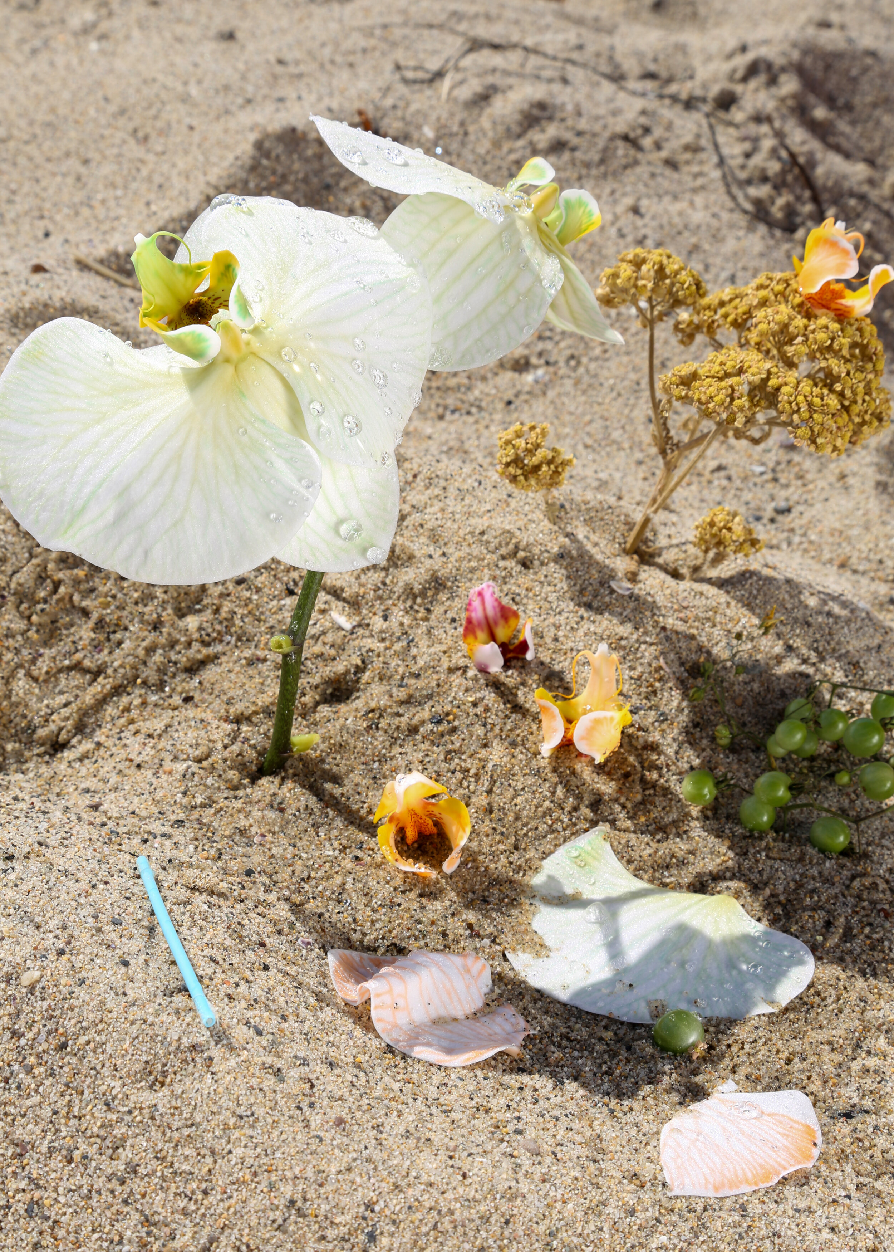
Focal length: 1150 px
Query: distance camera the small yellow dried floret @ (650, 283)
(in mm)
Result: Approx. 295 millimetres.
Query: Give the depth of the blue plastic straw relative to the camera. (in mm)
Result: Approx. 244 millimetres.
Query: Is pixel (299, 916) nearer the camera than pixel (575, 620), or is it the reverse?
Result: Pixel (299, 916).
Query: Is the distance from the camera to pixel (360, 322) greater than the distance to pixel (44, 925)? (yes/no)
Result: No.
Query: Determine whether the pointed white petal @ (651, 944) is located at a distance greater than 100 millimetres from the camera. (yes/no)
Result: Yes.
